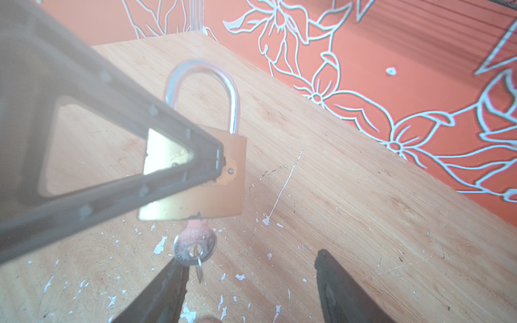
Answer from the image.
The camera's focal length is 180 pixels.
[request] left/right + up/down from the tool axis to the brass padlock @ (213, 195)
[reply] Just 1.7cm left and 3.4cm up.
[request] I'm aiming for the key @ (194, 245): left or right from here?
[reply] I'm going with left.
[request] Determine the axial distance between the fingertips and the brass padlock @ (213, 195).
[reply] Looks like 0.6cm.
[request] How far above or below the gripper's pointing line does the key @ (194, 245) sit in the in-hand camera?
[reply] Shift 1.5cm up to line up.
